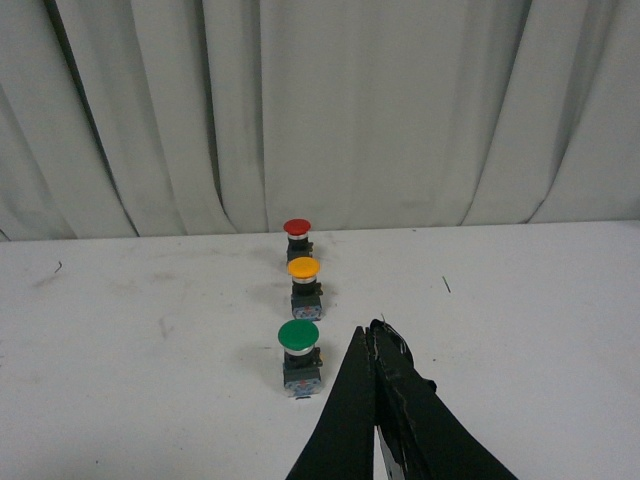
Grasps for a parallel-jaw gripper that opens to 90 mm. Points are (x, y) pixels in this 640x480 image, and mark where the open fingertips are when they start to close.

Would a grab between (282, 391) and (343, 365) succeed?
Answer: No

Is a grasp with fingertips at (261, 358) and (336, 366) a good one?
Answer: Yes

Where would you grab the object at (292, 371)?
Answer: [[269, 356], [330, 353]]

